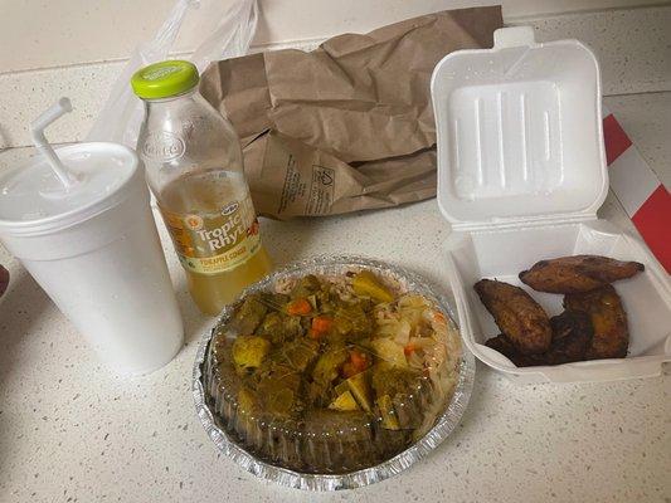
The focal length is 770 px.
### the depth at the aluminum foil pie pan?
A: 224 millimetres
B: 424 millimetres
B

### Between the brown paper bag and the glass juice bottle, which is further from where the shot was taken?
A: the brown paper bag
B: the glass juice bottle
A

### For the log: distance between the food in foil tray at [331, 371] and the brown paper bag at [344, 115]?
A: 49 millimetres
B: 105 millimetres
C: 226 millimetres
C

